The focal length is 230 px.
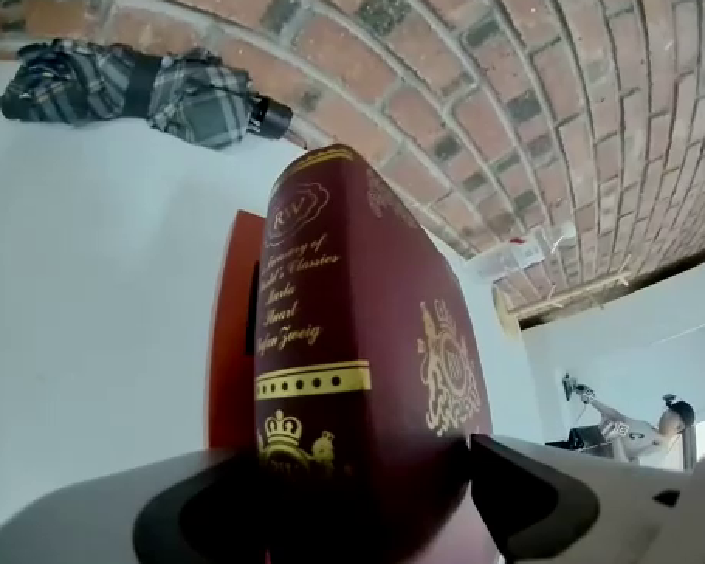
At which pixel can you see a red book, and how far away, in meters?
[231,338], 0.102 meters

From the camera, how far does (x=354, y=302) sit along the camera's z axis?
0.081 m

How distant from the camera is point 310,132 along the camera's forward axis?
270 mm

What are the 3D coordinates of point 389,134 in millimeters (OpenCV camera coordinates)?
(42, -187, 277)

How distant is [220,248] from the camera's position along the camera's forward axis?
0.153 m

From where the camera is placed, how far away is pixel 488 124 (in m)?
0.258

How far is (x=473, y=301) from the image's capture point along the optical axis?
43.0 cm

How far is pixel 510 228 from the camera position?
0.438 m

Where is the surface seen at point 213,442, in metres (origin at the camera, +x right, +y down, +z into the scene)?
(-0.060, 0.063, 0.076)

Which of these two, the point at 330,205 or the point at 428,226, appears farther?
the point at 428,226

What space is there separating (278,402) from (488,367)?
42.1 cm

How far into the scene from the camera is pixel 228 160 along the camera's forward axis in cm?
19.6

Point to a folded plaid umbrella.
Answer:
[143,87]

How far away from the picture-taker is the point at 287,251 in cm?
9.8

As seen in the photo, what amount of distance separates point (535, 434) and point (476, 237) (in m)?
0.562

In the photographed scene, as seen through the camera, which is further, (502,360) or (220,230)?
(502,360)

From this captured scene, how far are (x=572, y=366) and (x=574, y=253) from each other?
2.378ft

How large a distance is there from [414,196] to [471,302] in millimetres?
228

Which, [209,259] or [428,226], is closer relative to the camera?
[209,259]
